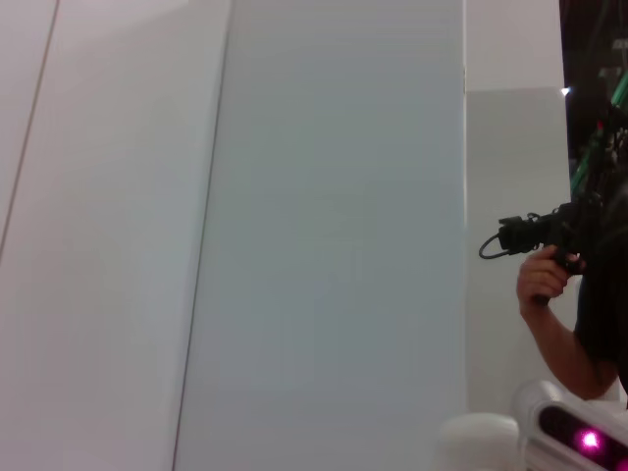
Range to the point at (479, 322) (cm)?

145.6 cm

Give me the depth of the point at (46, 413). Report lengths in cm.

57.4 cm

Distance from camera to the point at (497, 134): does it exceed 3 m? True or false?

false

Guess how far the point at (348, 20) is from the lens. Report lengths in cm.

90.9 cm

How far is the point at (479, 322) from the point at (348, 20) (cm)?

84.2 cm

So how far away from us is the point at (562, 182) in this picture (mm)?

1539 mm

